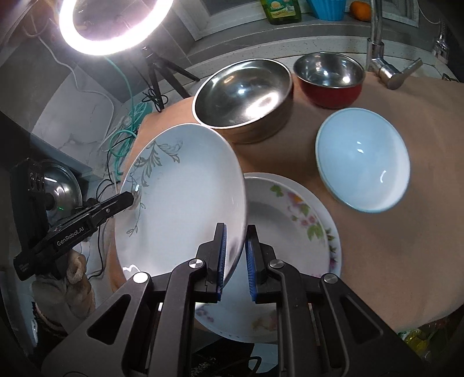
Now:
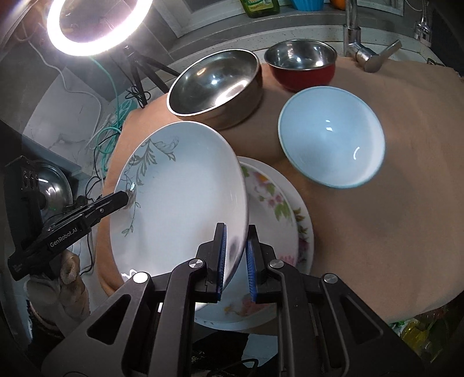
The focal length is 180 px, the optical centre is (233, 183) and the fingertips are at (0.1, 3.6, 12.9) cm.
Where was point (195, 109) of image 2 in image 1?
[222, 120]
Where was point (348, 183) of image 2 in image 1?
[376, 207]
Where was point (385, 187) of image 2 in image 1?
[404, 207]
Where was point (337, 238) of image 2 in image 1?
[360, 256]
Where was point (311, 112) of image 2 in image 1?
[344, 134]
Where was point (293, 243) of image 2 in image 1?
[324, 263]
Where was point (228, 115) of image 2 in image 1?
[260, 130]
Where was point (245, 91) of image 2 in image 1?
[280, 106]
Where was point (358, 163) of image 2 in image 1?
[384, 185]
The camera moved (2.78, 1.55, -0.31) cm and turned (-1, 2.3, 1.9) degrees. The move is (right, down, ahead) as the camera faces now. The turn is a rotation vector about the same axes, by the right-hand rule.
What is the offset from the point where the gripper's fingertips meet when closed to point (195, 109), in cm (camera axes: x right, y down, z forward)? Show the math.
In image 1: (222, 120)
Lens distortion: too large to triangulate
Depth by eye ≈ 25.1 cm
Right of the camera ≈ -5.7 cm
Down from the camera ≈ -11.3 cm
Offset = (right, down, depth) − fingertips = (-5.7, -11.3, 25.1) − (0.1, 3.6, 12.9) = (-5.8, -14.9, 12.2) cm
Between the fingers? no
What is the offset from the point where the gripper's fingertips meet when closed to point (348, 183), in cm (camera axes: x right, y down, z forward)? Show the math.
In image 1: (376, 207)
Lens distortion: too large to triangulate
Depth by eye ≈ 12.9 cm
Right of the camera ≈ 9.7 cm
Down from the camera ≈ 0.0 cm
Offset = (right, down, depth) − fingertips = (9.7, 0.0, 12.9) − (0.1, 3.6, 12.9) = (9.6, -3.6, 0.0) cm
Between the fingers? no
